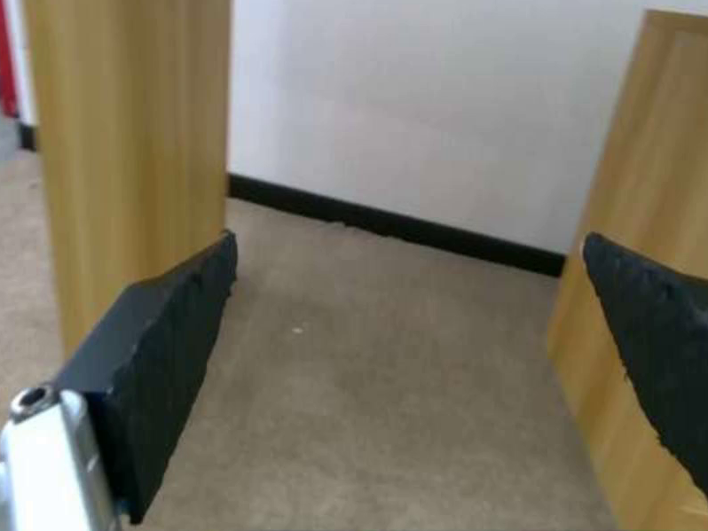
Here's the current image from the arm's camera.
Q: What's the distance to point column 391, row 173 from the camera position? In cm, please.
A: 99.5 centimeters
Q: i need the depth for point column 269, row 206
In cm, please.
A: 105.0 centimeters
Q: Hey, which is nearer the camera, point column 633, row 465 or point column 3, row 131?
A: Point column 633, row 465
